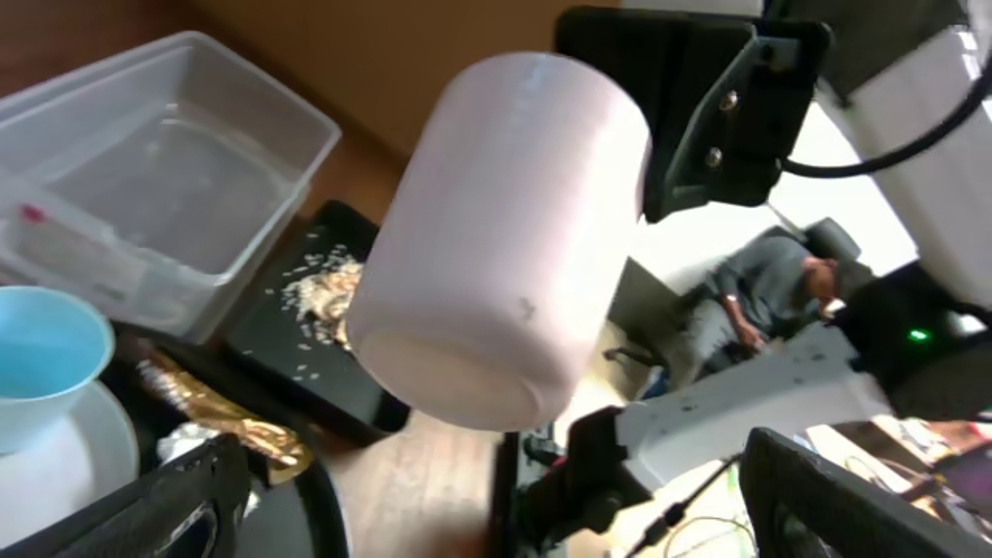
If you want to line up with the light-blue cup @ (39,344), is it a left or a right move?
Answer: left
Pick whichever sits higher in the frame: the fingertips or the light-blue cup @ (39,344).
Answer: the light-blue cup @ (39,344)
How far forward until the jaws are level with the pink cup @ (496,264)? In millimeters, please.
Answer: around 27 mm
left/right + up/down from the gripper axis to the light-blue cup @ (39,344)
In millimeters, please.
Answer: left: 274 mm / down: 95 mm
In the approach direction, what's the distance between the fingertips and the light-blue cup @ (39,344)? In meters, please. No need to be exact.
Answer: around 0.18 m
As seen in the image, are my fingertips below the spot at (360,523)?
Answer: nope
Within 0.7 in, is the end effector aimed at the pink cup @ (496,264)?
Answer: nope
